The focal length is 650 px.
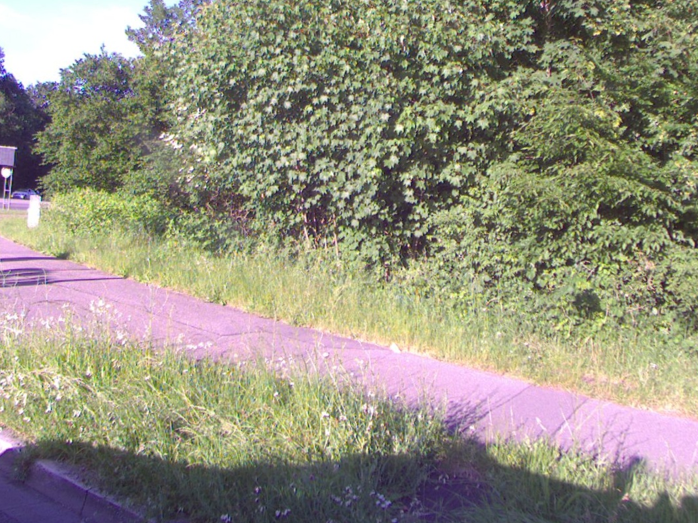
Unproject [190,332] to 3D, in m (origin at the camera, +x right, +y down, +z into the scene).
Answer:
(-1.82, 0.79, 7.40)

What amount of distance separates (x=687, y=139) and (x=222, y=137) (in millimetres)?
7771

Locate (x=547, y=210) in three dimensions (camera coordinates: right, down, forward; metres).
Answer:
(2.45, -0.61, 8.26)

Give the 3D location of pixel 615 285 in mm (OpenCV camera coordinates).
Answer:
(3128, 269, 7952)

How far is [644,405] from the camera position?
638cm

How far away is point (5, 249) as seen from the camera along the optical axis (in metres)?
14.1

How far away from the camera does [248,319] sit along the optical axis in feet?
27.9

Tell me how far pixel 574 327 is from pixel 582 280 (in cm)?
91

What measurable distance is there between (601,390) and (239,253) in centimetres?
703

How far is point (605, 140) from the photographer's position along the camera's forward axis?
8.61 meters

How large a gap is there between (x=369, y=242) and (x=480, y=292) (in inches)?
120

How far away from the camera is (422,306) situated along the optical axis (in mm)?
9132

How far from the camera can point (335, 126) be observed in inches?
384

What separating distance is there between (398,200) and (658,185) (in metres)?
4.17

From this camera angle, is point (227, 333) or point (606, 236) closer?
point (227, 333)

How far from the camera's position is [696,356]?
7.48 meters

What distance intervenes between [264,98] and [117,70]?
20.9m

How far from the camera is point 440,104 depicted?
9.32 m

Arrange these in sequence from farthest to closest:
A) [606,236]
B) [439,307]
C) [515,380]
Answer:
[439,307] → [606,236] → [515,380]

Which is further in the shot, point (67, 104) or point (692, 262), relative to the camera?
point (67, 104)

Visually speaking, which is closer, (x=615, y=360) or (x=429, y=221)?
(x=615, y=360)

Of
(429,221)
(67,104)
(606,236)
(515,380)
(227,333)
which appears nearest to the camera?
(515,380)

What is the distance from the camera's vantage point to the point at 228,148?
1186 centimetres
